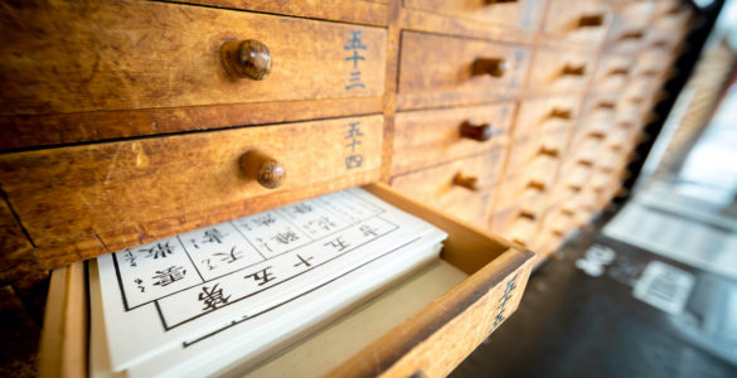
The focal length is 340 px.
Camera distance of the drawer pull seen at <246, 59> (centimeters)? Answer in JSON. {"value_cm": 17.3}
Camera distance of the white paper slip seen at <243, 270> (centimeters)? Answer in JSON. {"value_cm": 17.9}
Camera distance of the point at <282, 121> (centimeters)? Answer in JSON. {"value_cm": 21.9}
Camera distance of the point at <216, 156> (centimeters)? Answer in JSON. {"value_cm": 20.1}
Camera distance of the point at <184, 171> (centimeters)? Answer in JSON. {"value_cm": 19.3}
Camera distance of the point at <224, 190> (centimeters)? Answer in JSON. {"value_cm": 20.9}
